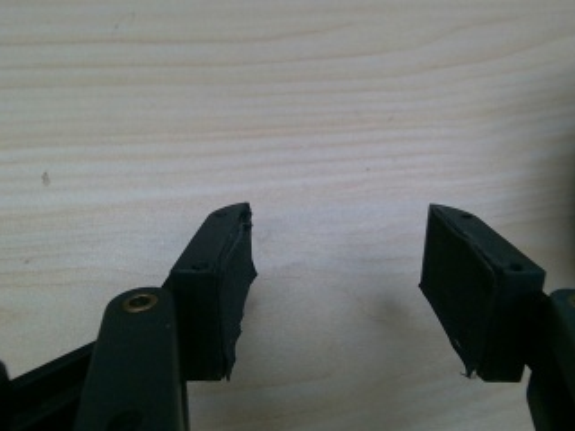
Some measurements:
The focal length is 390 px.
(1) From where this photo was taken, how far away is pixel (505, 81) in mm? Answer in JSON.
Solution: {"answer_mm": 163}
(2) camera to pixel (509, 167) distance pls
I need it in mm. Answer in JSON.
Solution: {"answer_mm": 141}
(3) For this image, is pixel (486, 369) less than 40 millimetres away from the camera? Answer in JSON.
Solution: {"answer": false}
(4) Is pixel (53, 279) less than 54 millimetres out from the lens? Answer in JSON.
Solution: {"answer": false}
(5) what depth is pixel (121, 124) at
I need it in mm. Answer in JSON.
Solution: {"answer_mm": 145}
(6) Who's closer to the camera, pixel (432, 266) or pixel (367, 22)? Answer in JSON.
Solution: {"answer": "pixel (432, 266)"}
